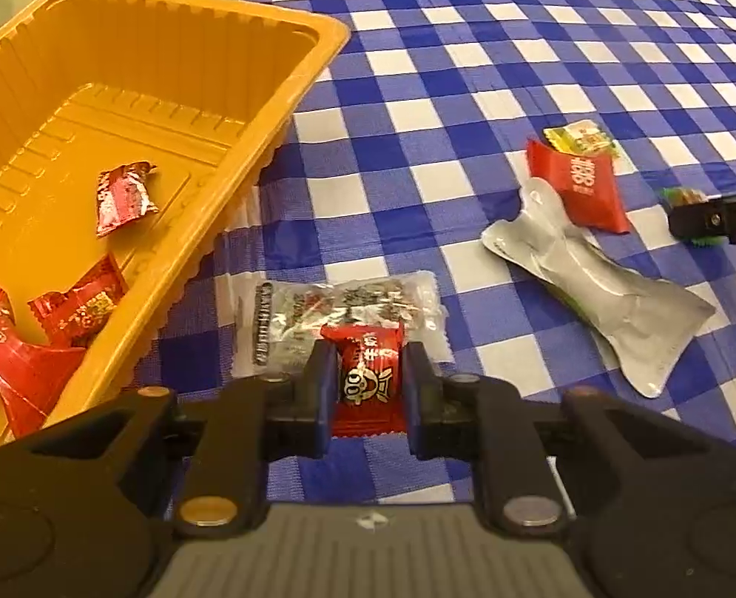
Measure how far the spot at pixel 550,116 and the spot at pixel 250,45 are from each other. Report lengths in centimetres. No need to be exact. 19 centimetres
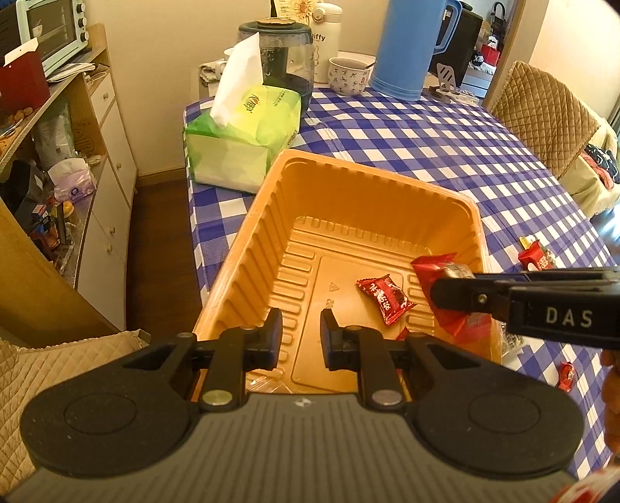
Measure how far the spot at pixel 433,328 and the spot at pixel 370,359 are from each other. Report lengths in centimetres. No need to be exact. 20 centimetres
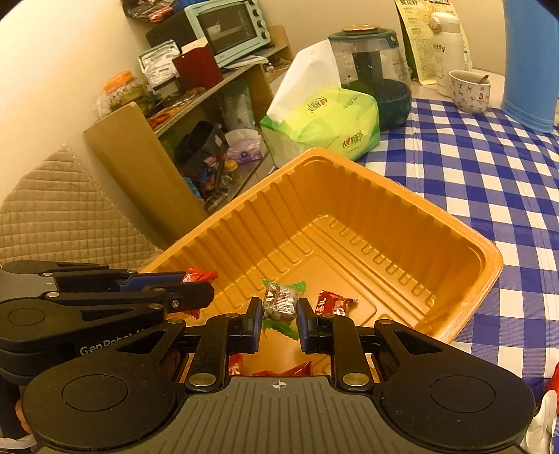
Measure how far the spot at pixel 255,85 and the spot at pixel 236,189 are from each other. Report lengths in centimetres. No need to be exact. 47 centimetres
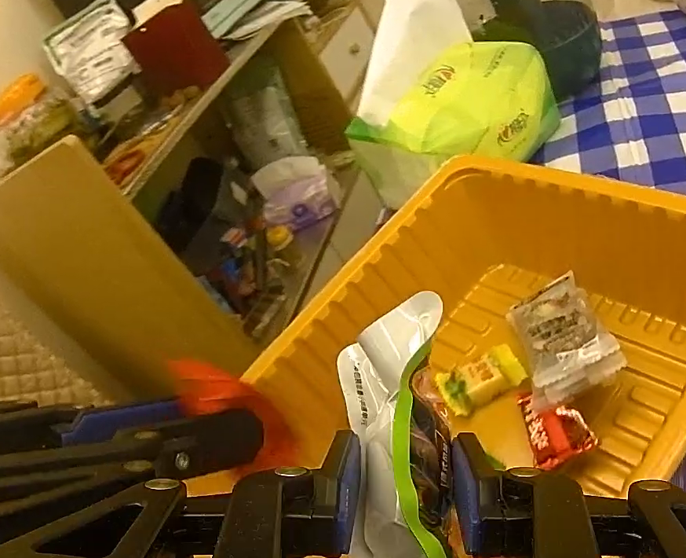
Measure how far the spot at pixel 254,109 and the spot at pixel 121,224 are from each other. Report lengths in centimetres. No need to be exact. 55 centimetres
